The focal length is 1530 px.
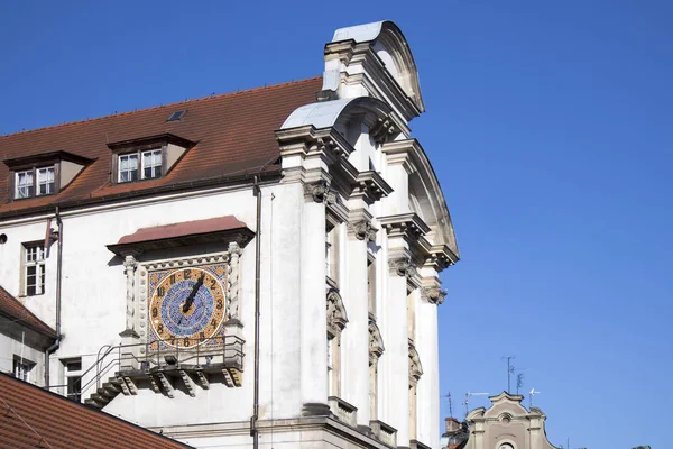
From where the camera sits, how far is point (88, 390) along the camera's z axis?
4503cm

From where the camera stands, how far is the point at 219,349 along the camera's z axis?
4300cm

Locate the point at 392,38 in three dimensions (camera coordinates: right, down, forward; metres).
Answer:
(1.87, -6.24, 51.38)

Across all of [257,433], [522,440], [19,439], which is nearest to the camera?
[19,439]

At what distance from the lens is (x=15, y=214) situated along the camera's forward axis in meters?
47.8

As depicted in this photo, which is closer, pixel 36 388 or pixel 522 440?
pixel 36 388

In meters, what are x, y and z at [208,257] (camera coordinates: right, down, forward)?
(-3.71, 0.96, 44.22)

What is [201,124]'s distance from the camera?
4944cm

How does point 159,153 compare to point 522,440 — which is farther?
point 522,440

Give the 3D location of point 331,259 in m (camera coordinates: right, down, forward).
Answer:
(-0.15, 1.06, 45.88)

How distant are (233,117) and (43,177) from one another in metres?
6.38

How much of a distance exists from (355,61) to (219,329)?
10.6m

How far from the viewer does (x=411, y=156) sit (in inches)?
2028

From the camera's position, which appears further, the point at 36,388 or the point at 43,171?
the point at 43,171

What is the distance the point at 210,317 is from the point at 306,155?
5.39 meters

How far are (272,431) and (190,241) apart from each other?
6118mm

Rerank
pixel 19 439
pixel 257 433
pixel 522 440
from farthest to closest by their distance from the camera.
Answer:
pixel 522 440
pixel 257 433
pixel 19 439

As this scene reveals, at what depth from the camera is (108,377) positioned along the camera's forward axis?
4456 centimetres

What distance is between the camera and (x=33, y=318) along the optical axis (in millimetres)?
46406

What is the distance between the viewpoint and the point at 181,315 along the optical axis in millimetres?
44156

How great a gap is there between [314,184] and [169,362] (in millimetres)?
6522

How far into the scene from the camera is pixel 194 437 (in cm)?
4294

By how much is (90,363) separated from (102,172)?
21.3ft
